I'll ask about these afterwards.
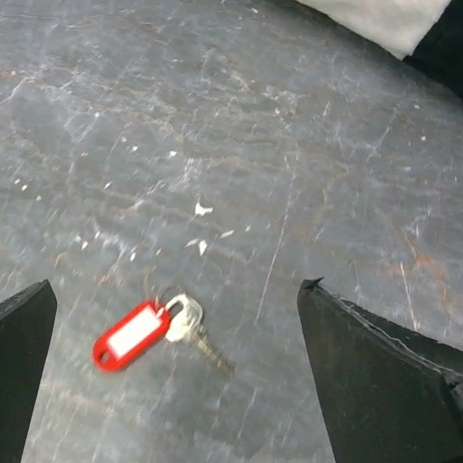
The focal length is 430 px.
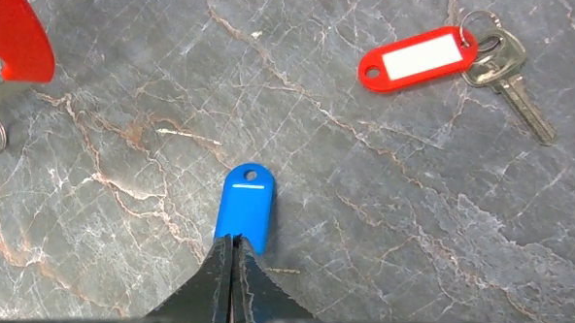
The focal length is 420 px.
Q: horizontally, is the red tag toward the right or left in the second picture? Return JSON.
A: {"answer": "right"}
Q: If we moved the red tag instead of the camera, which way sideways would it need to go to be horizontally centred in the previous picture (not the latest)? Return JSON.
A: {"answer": "right"}
